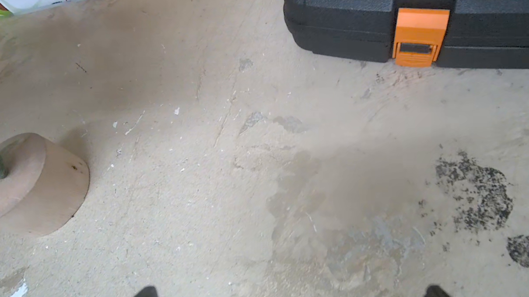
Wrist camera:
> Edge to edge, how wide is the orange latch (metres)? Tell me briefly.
0.037 m
